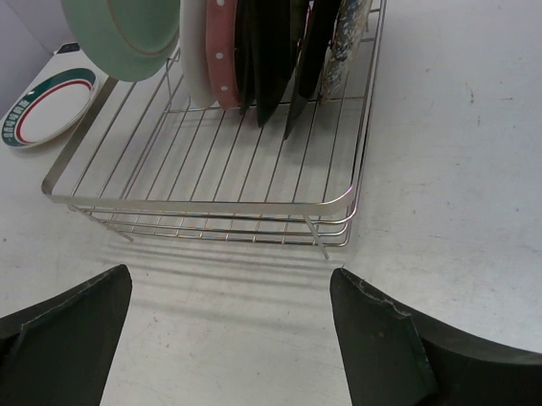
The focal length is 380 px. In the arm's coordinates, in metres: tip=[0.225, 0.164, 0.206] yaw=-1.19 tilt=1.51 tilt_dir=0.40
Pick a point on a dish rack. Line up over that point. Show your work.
Dish rack: pixel (173, 169)
Where the gripper would land: (317, 388)
Error right in the picture ≈ -0.157 m
Error up in the picture ≈ 0.280 m
Picture right, in the arm's axes = (cos(yaw), sin(yaw)) = (cos(-1.19), sin(-1.19)) = (0.372, -0.928)
Picture up, in the arm's axes = (-sin(yaw), cos(yaw)) = (0.928, 0.372)
Move = error right × picture right + error up × picture up = -0.157 × (0.372, -0.928) + 0.280 × (0.928, 0.372) = (0.201, 0.250) m
New position = tip + move = (0.225, 0.164) + (0.201, 0.250) = (0.426, 0.414) m
Distance to move = √(0.201² + 0.250²) = 0.321 m
Lined up to begin with (within 0.02 m)? 0.321 ≥ 0.02, so no
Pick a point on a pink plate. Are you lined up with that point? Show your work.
Pink plate: pixel (218, 13)
Where the gripper would land: (317, 388)
Error right in the picture ≈ -0.030 m
Error up in the picture ≈ 0.301 m
Picture right, in the arm's axes = (cos(yaw), sin(yaw)) = (cos(-1.19), sin(-1.19)) = (0.372, -0.928)
Picture up, in the arm's axes = (-sin(yaw), cos(yaw)) = (0.928, 0.372)
Move = error right × picture right + error up × picture up = -0.030 × (0.372, -0.928) + 0.301 × (0.928, 0.372) = (0.268, 0.140) m
New position = tip + move = (0.225, 0.164) + (0.268, 0.140) = (0.493, 0.304) m
Distance to move = √(0.268² + 0.140²) = 0.302 m
Lined up (within 0.02 m)? 0.302 ≥ 0.02, so no
